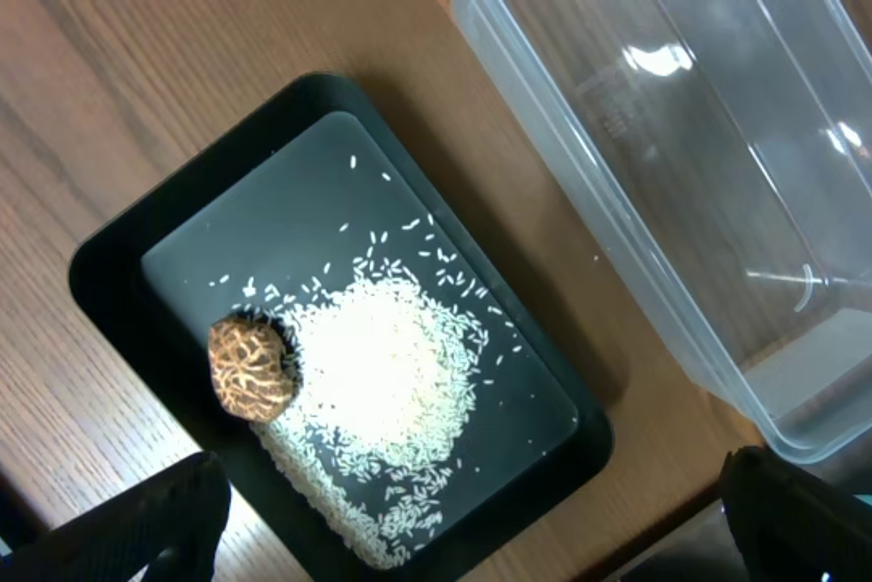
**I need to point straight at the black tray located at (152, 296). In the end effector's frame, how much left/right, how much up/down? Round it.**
Left by 8 inches, down by 3 inches.

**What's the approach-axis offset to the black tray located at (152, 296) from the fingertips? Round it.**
8 inches.

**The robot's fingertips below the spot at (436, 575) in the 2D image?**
No.

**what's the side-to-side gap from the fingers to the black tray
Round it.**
Left by 8 inches.

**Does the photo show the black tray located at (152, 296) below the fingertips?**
No.

